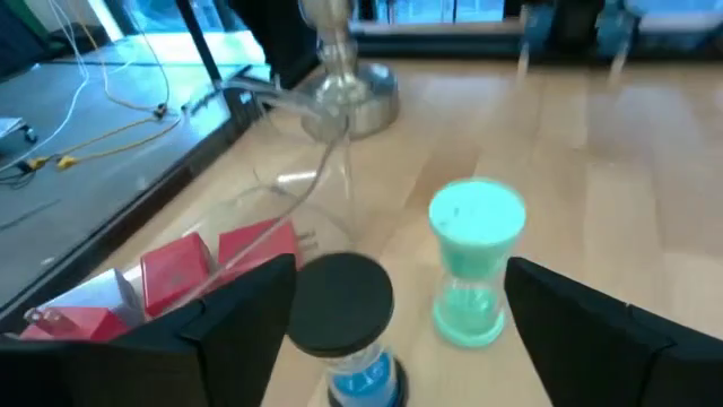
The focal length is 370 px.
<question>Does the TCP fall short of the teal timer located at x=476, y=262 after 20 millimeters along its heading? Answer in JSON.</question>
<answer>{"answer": true}</answer>
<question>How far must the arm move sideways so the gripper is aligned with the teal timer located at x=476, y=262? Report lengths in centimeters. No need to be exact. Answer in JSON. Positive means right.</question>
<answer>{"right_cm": 4}</answer>
